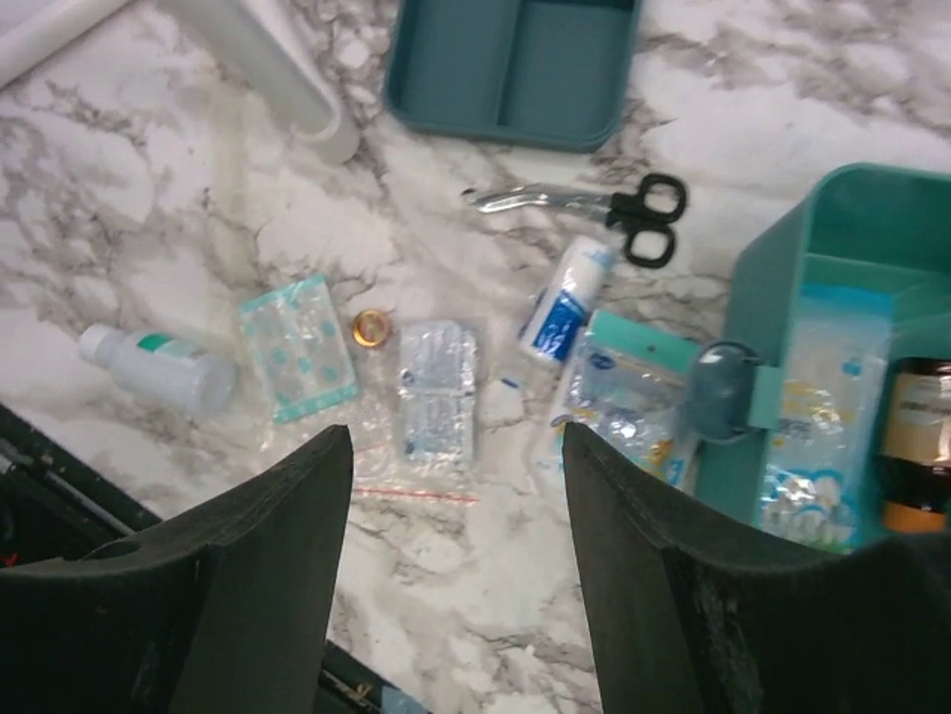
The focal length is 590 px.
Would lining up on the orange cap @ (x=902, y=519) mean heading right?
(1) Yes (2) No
1
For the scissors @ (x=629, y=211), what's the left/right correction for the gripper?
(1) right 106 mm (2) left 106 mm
1
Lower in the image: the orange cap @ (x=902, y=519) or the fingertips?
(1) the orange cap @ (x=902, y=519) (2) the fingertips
1
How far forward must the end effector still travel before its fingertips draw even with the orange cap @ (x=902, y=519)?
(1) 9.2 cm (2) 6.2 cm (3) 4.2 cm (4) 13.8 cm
2
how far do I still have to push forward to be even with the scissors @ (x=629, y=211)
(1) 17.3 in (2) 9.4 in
2
